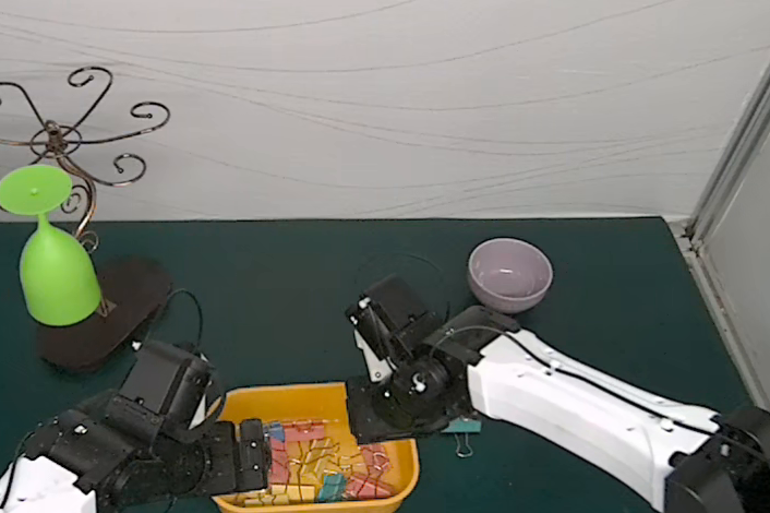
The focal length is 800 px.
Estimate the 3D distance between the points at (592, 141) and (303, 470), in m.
0.64
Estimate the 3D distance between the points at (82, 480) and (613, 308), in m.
0.86
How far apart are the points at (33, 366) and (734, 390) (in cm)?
94.8
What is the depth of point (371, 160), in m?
1.20
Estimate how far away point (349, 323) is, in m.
0.75
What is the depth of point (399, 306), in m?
0.73
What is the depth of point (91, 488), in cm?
54.6
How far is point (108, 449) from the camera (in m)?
0.58
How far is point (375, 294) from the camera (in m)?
0.73
